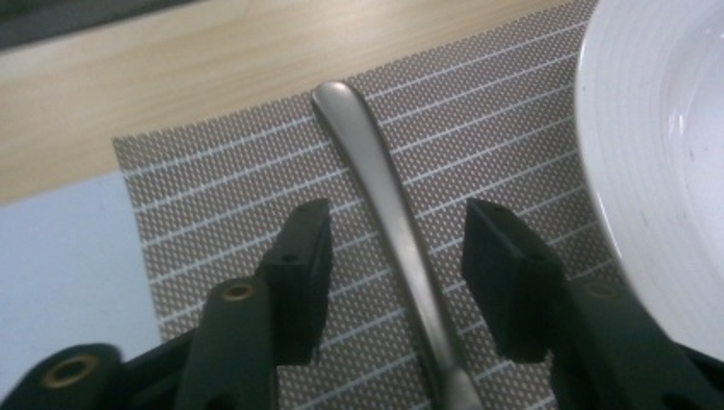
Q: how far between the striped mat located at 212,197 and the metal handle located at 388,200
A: 59mm
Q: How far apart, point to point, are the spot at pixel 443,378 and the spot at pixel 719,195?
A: 107mm
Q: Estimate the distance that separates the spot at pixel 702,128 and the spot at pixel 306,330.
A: 145mm
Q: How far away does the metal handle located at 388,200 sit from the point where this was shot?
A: 121mm
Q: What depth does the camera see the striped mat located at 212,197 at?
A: 124mm
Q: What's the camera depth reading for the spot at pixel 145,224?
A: 120mm
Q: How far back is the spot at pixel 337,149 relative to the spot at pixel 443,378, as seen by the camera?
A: 29mm
